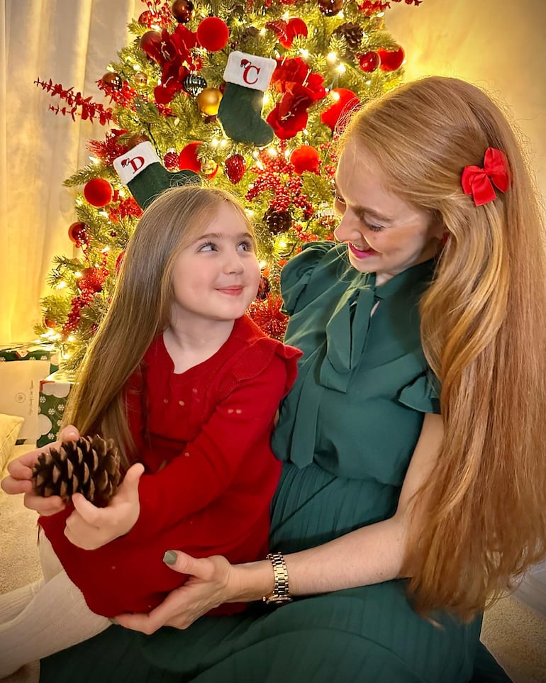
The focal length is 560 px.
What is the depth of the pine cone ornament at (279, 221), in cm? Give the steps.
Edge pixels: (262, 220), (292, 220)
Real size ~ 10.5 cm
Apparent size = 292 - 262 = 30 px
Depth = focal length * real size / apparent size = 560 * 10.5 / 30 = 196.0 cm
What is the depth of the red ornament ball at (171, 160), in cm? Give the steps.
Edge pixels: (171, 151), (171, 171)
Real size ~ 7.2 cm
Apparent size = 171 - 151 = 20 px
Depth = focal length * real size / apparent size = 560 * 7.2 / 20 = 201.6 cm
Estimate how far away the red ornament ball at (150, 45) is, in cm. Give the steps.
Edge pixels: (152, 30), (152, 60)
Real size ~ 10.2 cm
Apparent size = 60 - 30 = 30 px
Depth = focal length * real size / apparent size = 560 * 10.2 / 30 = 190.4 cm
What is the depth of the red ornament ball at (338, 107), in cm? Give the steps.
Edge pixels: (353, 91), (322, 123)
Real size ~ 14.9 cm
Apparent size = sqrt((353 - 322)**2 + (123 - 91)**2) = 45 px
Depth = focal length * real size / apparent size = 560 * 14.9 / 45 = 185.4 cm
